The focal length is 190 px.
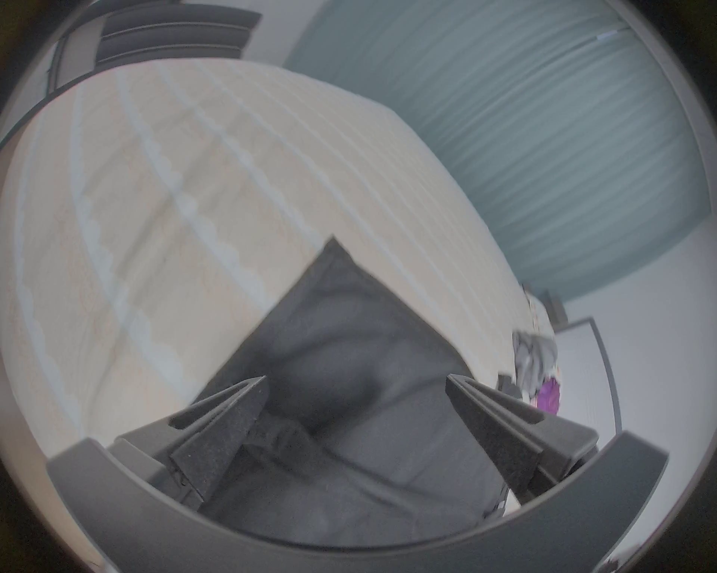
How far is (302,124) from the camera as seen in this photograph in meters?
0.25

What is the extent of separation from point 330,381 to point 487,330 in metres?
0.39

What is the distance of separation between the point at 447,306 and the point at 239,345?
0.28 meters

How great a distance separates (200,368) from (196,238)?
9.1 cm

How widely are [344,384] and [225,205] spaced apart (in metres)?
0.17

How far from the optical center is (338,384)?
133 mm

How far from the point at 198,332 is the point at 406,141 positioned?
0.84 meters

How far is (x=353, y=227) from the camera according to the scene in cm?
22.3

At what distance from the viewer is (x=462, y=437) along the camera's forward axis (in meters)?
0.19

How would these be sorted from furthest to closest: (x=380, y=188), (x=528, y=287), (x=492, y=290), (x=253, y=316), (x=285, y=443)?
(x=528, y=287) → (x=492, y=290) → (x=380, y=188) → (x=253, y=316) → (x=285, y=443)

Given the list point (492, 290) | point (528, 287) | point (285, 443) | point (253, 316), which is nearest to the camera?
point (285, 443)

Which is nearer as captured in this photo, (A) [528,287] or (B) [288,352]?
(B) [288,352]

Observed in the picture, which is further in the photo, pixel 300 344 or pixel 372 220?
pixel 372 220

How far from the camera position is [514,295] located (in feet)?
2.54

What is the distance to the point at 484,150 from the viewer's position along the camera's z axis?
0.98 m

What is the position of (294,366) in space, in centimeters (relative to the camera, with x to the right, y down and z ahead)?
(-4.2, 5.4, 12.2)

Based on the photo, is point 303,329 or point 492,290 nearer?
point 303,329

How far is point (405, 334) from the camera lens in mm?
194

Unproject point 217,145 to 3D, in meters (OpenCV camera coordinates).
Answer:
(-0.146, -0.147, 0.146)

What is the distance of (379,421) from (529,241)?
169.9 cm

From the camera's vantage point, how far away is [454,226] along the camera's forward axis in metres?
0.49

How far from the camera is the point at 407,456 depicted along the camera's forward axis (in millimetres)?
142

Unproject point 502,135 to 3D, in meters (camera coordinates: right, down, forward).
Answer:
(0.931, -0.975, 0.857)
